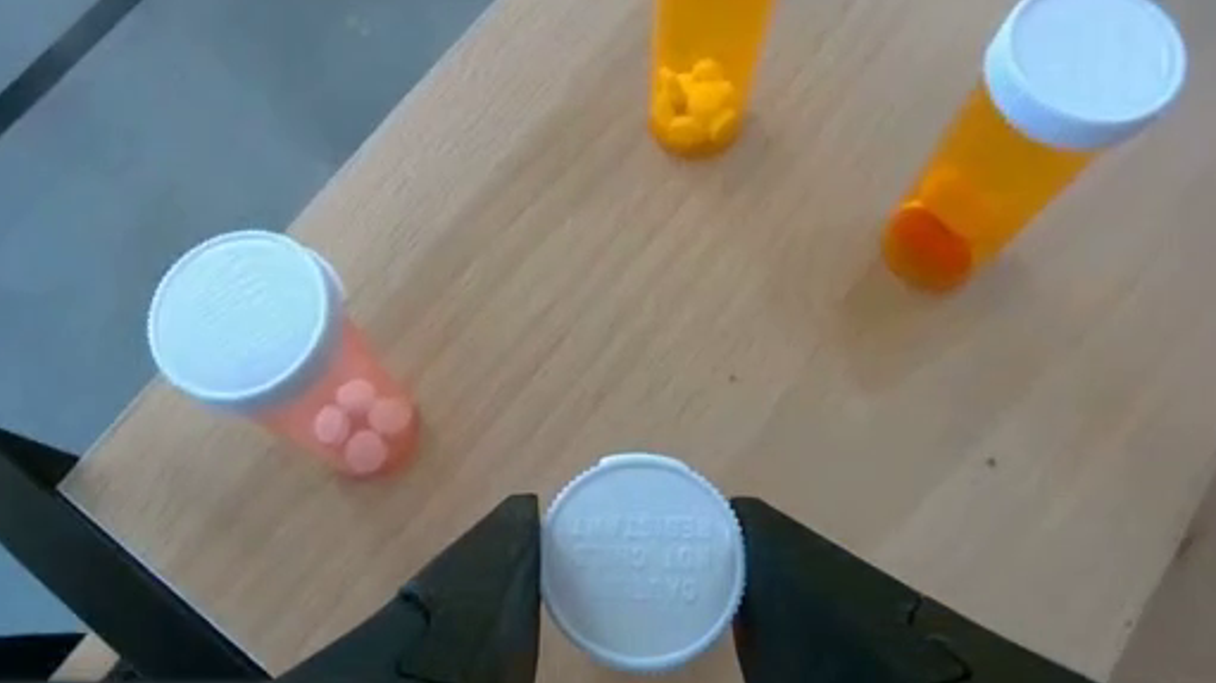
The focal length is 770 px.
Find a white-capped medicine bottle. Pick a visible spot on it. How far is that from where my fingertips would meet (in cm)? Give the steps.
Where the fingertips would meet: pixel (647, 536), depth ≈ 11.0 cm
White-capped medicine bottle: pixel (638, 558), depth ≈ 9.1 cm
Forward = object depth - fingertip depth = 9.1 - 11.0 = -1.9 cm
Right of the fingertips ≈ -0.3 cm
Down from the fingertips ≈ -0.1 cm
Distance = √(forward² + right² + down²) = √((-1.9)² + (-0.3)² + (-0.1)²) = 1.9 cm
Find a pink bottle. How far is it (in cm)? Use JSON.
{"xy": [262, 346], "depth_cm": 10.5}
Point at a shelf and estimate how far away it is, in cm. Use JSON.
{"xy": [834, 324], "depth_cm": 16.1}
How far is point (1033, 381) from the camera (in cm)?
15.5
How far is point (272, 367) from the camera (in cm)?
10.4
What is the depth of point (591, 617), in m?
0.090
